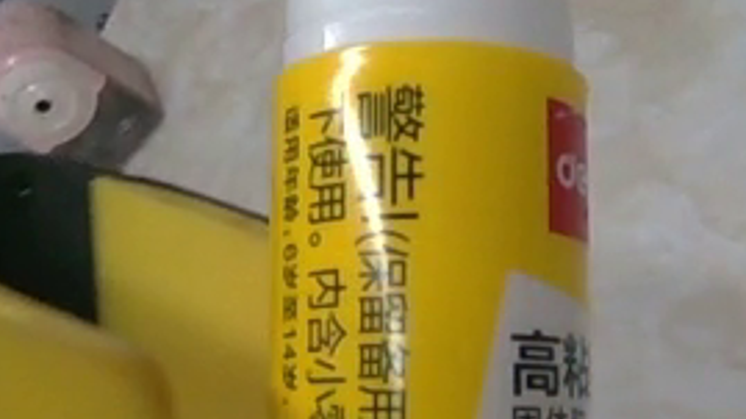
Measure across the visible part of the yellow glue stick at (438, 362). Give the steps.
True size ≈ 2.3 cm
Edge pixels: (275, 362), (589, 362)
Size in pixels = 589 - 275 = 314 px
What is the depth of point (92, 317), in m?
0.157
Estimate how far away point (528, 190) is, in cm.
7.8
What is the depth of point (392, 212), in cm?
7.6
